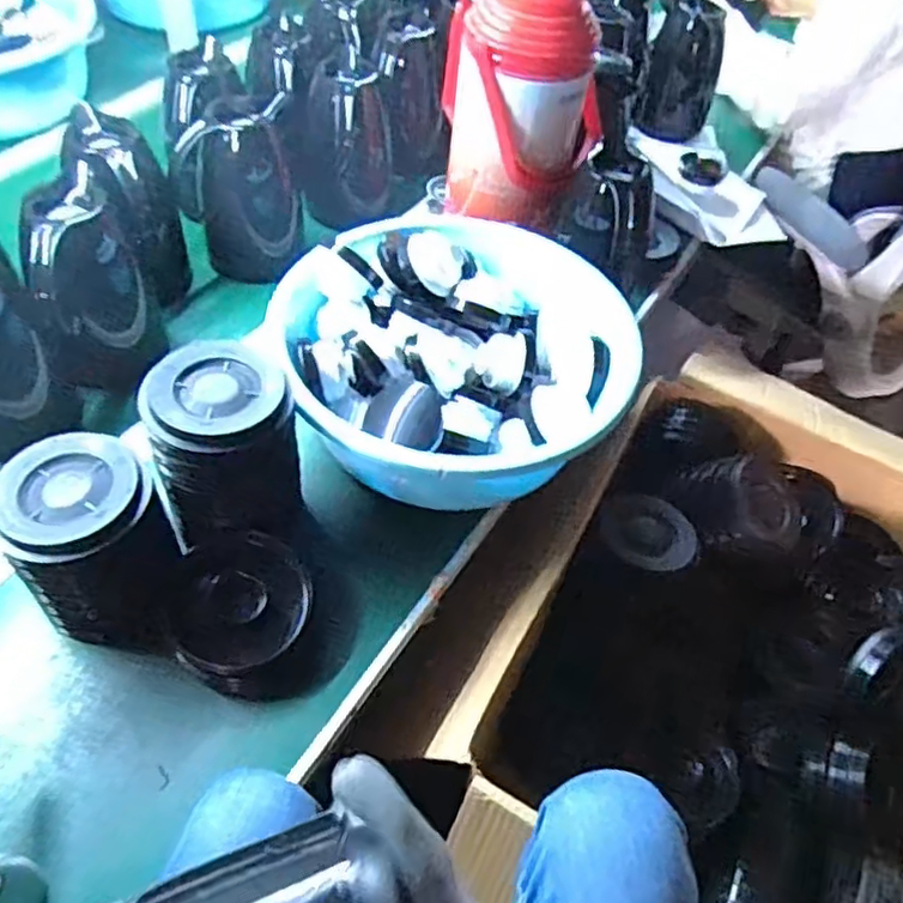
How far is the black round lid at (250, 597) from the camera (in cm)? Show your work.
Edges: (238, 535), (238, 678)
Real span ~ 12.6 cm
Apparent span = 678 - 535 = 143 px
Focal length ~ 770 px
Depth = focal length * real span / apparent span = 770 * 12.6 / 143 = 67.8 cm
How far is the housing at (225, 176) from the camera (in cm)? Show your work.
Edges: (212, 37), (253, 283)
Real span ~ 33.0 cm
Apparent span = sqrt((253 - 212)**2 + (283 - 37)**2) = 249 px
Depth = focal length * real span / apparent span = 770 * 33.0 / 249 = 102.0 cm
